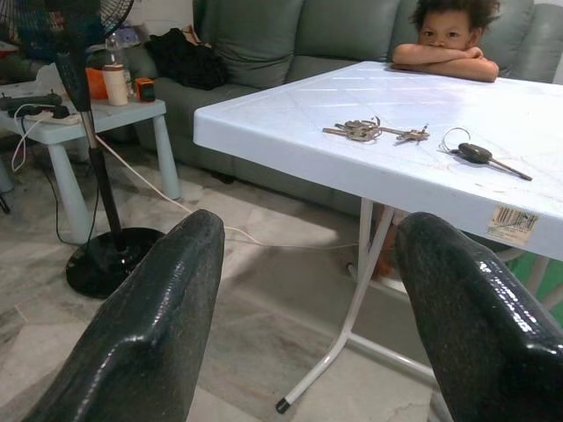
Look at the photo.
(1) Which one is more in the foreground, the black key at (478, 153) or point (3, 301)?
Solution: black key at (478, 153)
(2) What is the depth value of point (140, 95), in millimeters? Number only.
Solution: 1428
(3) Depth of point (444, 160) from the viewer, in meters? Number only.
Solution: 0.396
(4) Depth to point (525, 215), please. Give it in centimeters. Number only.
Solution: 31.8
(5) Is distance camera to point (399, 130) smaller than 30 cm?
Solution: no
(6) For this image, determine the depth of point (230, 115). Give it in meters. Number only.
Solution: 0.472
